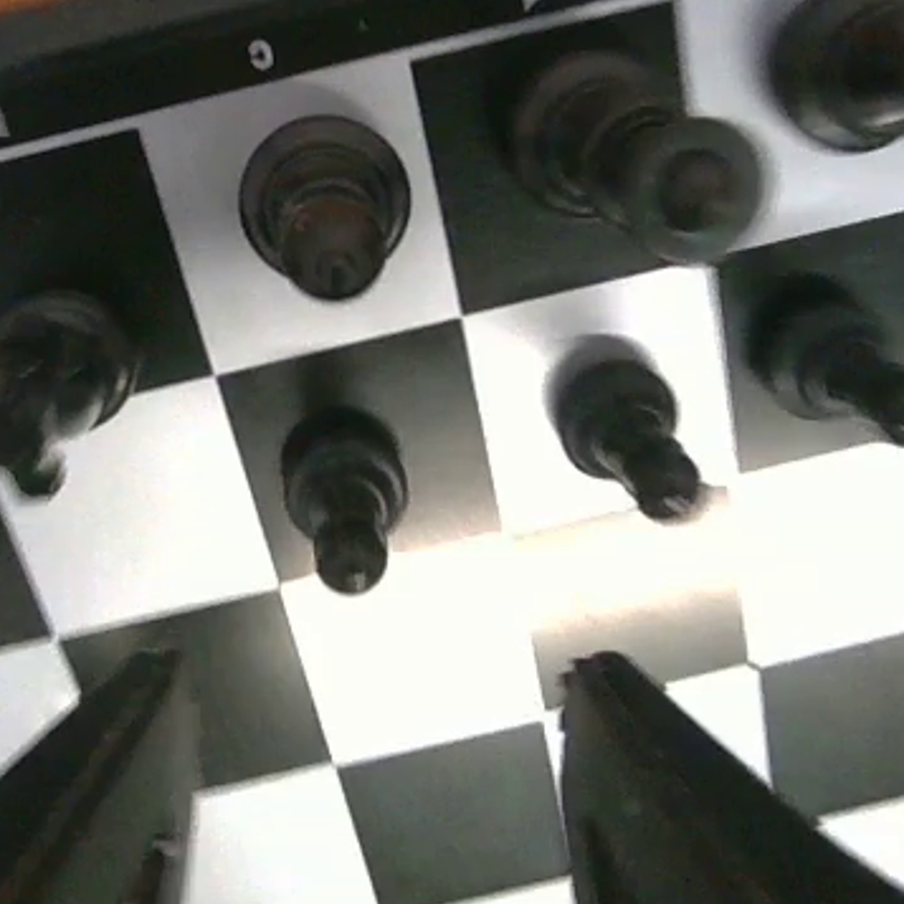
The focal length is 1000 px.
[request] How wide does the hand have to open to take the black pawn located at 340,457? Answer in cm.
[reply] 1.5 cm.
[request] For this image, determine the depth of the black pawn located at 340,457.
[a] 17.4 cm
[b] 24.5 cm
[c] 12.3 cm
[reply] c
